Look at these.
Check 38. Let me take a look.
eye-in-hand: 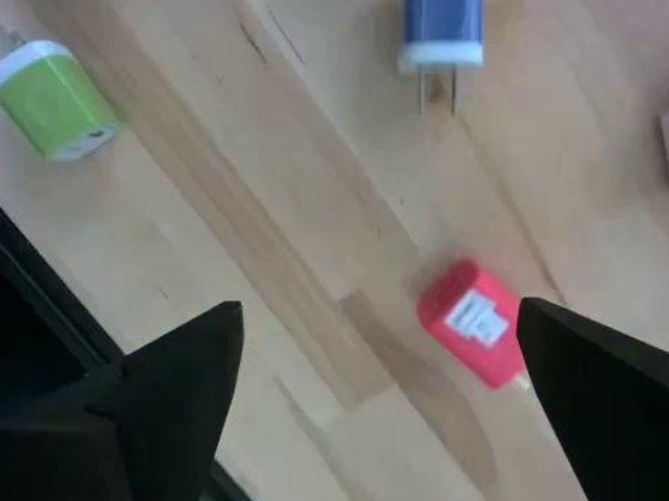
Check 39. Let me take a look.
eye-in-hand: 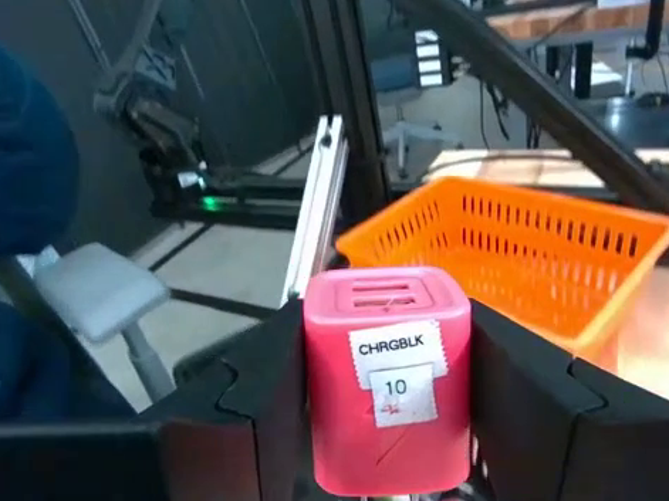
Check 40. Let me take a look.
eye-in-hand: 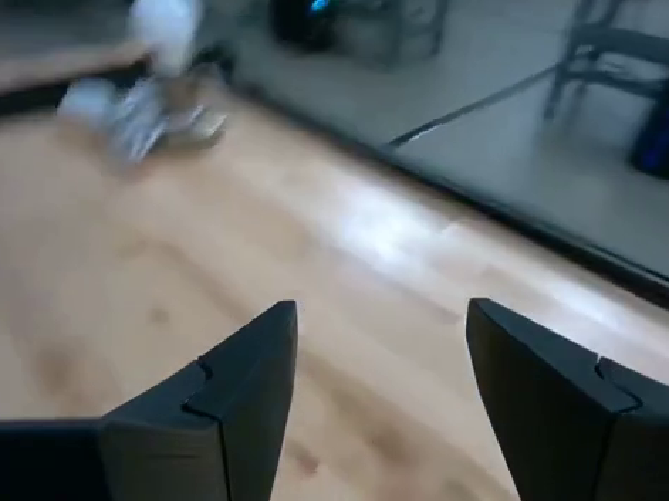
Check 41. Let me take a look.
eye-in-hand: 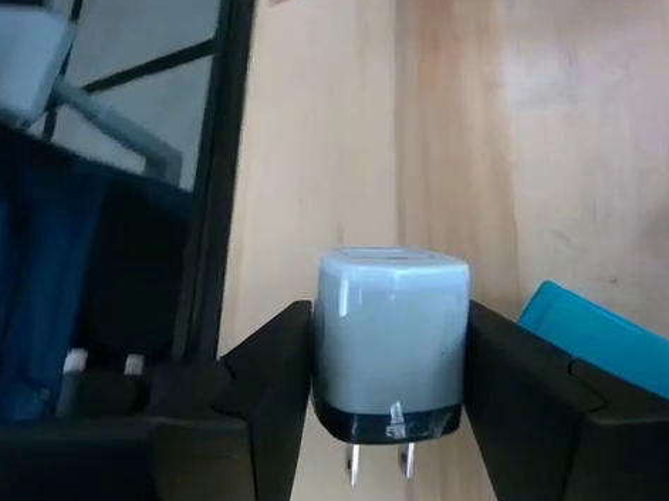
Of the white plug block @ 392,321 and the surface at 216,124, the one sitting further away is the surface at 216,124.
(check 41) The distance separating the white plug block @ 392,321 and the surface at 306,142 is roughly 8.7 cm.
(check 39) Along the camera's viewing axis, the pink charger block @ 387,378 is 8.6 cm out.
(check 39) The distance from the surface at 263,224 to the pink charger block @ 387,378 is 37.6 cm.
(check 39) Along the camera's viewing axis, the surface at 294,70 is 302.0 cm out.
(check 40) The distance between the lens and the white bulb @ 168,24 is 46.3 cm.
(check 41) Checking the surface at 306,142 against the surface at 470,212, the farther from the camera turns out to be the surface at 306,142.
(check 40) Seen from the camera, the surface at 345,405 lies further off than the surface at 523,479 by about 19.5 cm.
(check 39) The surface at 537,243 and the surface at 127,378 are 114.3 cm apart.
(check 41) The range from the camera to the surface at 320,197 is 14.5 cm.
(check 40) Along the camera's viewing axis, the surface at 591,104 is 274.2 cm out.
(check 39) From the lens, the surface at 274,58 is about 284.7 cm away.
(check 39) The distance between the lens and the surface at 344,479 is 9.3 cm.
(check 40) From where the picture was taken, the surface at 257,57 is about 333.0 cm away.
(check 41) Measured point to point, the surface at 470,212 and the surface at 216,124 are 10.2 cm apart.
